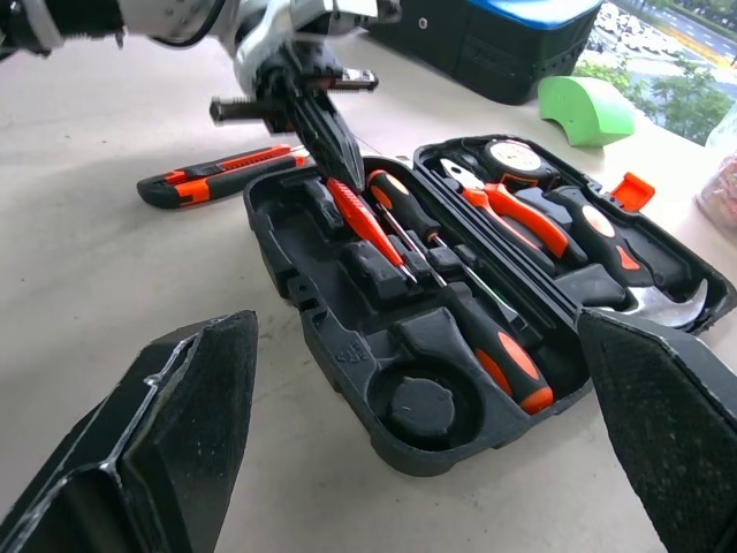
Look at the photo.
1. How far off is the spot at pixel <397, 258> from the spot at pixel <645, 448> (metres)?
0.22 metres
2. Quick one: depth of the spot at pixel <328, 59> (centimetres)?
28 centimetres
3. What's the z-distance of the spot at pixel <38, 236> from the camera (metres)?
0.30 metres
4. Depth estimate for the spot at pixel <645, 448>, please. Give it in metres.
0.08 metres
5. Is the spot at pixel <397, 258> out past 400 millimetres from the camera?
Nope
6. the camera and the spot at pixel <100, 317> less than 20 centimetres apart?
Nope
